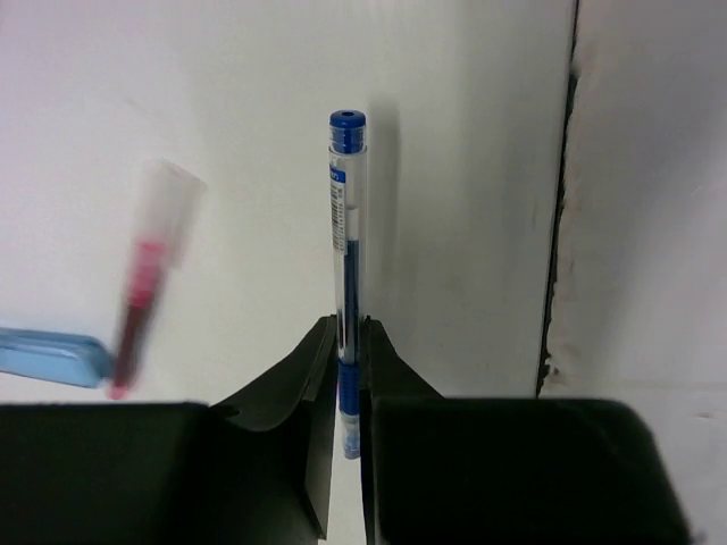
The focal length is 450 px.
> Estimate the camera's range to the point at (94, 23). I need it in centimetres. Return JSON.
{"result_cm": 12.9}
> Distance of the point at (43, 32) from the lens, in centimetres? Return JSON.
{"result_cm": 13.3}
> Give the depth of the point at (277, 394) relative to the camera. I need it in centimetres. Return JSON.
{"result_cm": 8.3}
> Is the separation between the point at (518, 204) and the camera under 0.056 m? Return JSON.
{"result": false}
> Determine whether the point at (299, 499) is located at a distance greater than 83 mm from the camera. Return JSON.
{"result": false}
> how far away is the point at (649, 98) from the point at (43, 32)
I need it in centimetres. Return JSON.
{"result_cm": 17.2}
